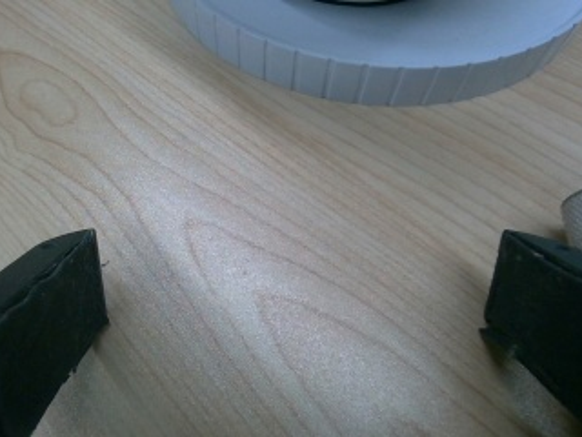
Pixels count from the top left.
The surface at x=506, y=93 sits 13.3 centimeters from the camera.
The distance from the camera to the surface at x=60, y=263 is 6.4 centimeters.
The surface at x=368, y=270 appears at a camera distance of 10.2 centimeters.
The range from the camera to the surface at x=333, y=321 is 9.6 centimeters.
